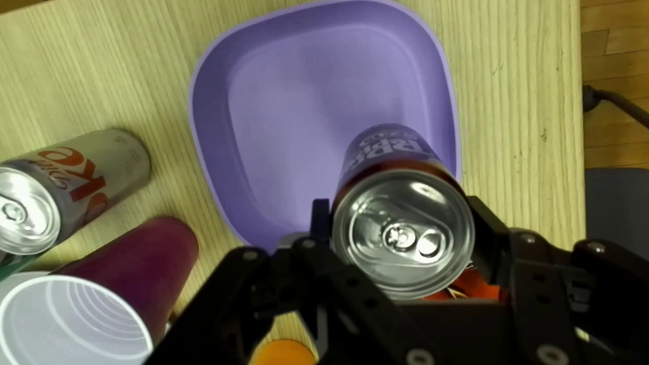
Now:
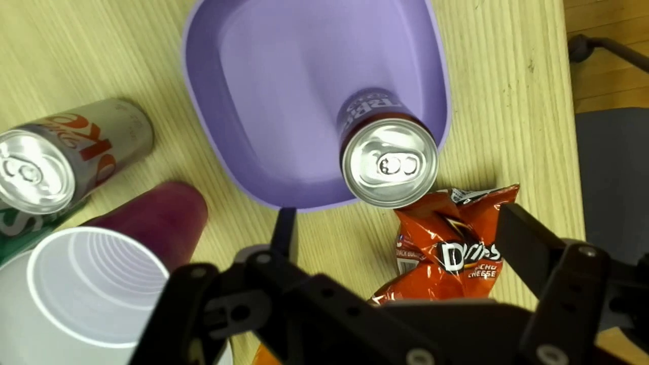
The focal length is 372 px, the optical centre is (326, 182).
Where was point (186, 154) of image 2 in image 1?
[182, 189]
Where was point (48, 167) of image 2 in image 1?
[35, 206]
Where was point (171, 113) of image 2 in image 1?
[171, 147]
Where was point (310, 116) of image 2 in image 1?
[314, 164]
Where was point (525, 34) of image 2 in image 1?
[540, 103]
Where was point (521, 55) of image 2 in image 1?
[535, 124]
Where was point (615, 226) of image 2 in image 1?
hidden
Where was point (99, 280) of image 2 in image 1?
[75, 322]
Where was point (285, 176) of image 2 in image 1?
[283, 221]
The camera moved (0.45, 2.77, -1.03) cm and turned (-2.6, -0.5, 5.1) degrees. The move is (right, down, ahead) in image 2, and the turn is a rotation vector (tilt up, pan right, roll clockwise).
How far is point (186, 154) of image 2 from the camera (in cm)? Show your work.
Same point in image 1: (182, 189)
Lens distortion: small
With the camera's turn undone = (182, 189) rotated by (2.6, 0.5, -5.1) degrees = (186, 185)
Shift in y = 185 − 154 = 31 px
Pixels from centre = 185 − 182 = 3 px
Depth = (focal length × move down − pixels from centre × move ahead) / shift = (372 × 2.77 − 3 × (-1.03)) / 31 = (1030.44 − (-3.09)) / 31 = 1033.53 / 31 = 33.3 cm
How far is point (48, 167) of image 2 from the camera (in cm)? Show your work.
Same point in image 1: (35, 206)
Lens distortion: small
With the camera's turn undone = (35, 206) rotated by (2.6, 0.5, -5.1) degrees = (44, 214)
Shift in y = 214 − 167 = 47 px
Pixels from centre = 214 − 182 = 32 px
Depth = (focal length × move down − pixels from centre × move ahead) / shift = (372 × 2.77 − 32 × (-1.03)) / 47 = (1030.44 − (-32.96)) / 47 = 1063.4 / 47 = 22.6 cm
